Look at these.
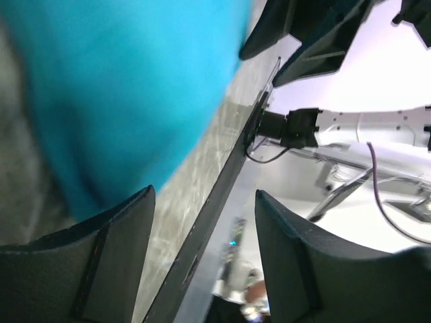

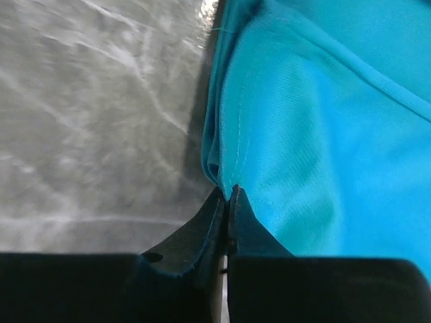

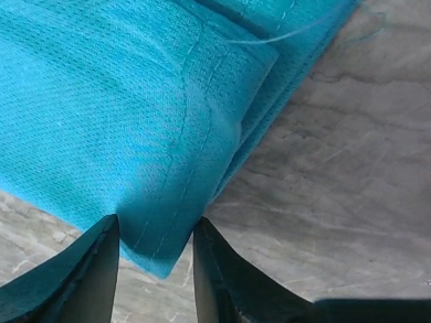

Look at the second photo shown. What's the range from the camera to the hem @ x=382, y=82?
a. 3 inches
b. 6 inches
b
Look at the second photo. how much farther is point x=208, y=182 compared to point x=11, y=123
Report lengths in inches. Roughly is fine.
1 inch
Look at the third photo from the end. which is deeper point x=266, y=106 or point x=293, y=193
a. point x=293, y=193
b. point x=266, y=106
a
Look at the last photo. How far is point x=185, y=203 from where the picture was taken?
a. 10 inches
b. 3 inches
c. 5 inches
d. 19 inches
c
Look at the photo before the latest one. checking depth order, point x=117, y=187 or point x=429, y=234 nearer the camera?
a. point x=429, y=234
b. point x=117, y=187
b
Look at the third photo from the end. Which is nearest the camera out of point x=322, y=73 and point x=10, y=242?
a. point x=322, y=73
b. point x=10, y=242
b
